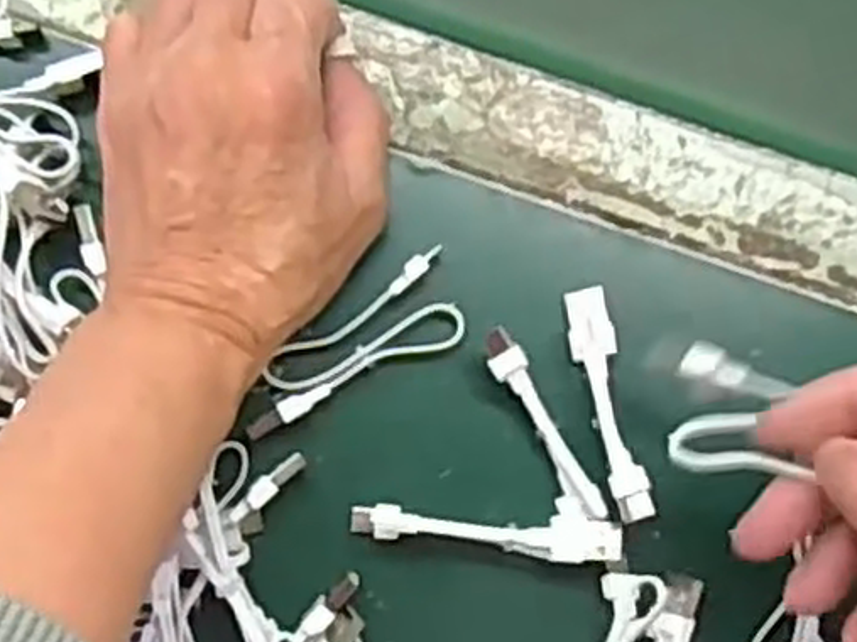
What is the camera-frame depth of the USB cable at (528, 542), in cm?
37.5
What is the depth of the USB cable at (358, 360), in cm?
38.0
